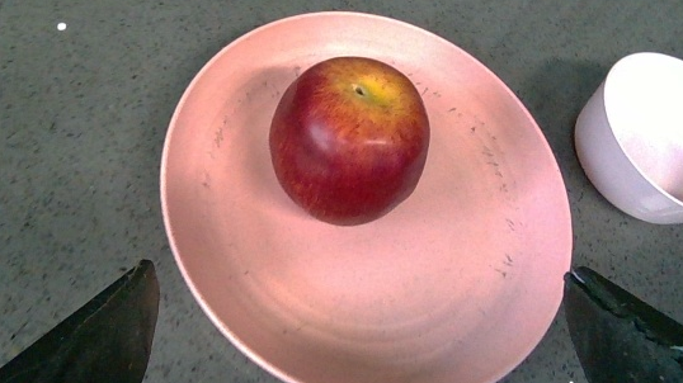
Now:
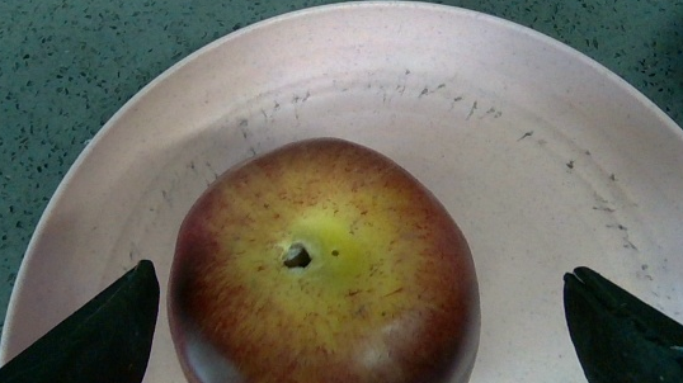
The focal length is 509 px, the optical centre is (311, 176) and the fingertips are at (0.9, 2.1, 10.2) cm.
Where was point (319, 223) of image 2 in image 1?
[369, 82]
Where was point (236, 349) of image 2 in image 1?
[334, 116]
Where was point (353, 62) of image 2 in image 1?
[364, 49]
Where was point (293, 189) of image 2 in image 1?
[359, 67]
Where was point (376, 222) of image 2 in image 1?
[394, 86]
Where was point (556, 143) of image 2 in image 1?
[467, 116]
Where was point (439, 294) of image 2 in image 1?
[418, 115]
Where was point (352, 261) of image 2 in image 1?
[383, 96]
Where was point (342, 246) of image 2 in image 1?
[379, 91]
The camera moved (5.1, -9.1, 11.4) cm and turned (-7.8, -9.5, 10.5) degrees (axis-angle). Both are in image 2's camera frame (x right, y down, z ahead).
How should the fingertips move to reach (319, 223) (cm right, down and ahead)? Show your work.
Match in image 1: (369, 82)
Lens distortion: small
Corrected for the turn = (369, 82) rotated by (7.8, 9.5, -10.5) degrees = (434, -14)
Disparity in y = -14 - 223 = -237 px
Pixels from centre = -14 - 176 = -190 px
Depth = (focal length * move down - pixels from centre * move ahead) / disparity = (509 * (-9.1) - (-190) * 11.4) / (-237) = (-4631.9 - (-2166)) / (-237) = -2465.9 / (-237) = 10.4 cm
Right of the camera = (x - centre x) * depth / focal length = (319 - 311) * 10.4 / 509 = 0.2 cm
Down from the camera = (y - centre y) * depth / focal length = (223 - 176) * 10.4 / 509 = 1.0 cm
From the fingertips = (right, down, depth) - fingertips = (0.2, 1.0, 10.4) - (0.9, 2.1, 10.2) = (-0.7, -1.1, 0.2) cm
Would the fingertips close on that exact spot? maybe
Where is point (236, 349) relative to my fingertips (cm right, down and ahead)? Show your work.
Match in image 1: (334, 116)
Lens distortion: small
Corrected for the turn = (334, 116) rotated by (7.8, 9.5, -10.5) degrees = (403, 31)
Disparity in y = 31 - 349 = -318 px
Pixels from centre = 31 - 176 = -145 px
Depth = (focal length * move down - pixels from centre * move ahead) / disparity = (509 * (-9.1) - (-145) * 11.4) / (-318) = (-4631.9 - (-1653)) / (-318) = -2978.9 / (-318) = 9.4 cm
Right of the camera = (x - centre x) * depth / focal length = (236 - 311) * 9.4 / 509 = -1.4 cm
Down from the camera = (y - centre y) * depth / focal length = (349 - 176) * 9.4 / 509 = 3.2 cm
From the fingertips = (right, down, depth) - fingertips = (-1.4, 3.2, 9.4) - (0.9, 2.1, 10.2) = (-2.3, 1.1, -0.8) cm
Would the fingertips close on that exact spot? maybe
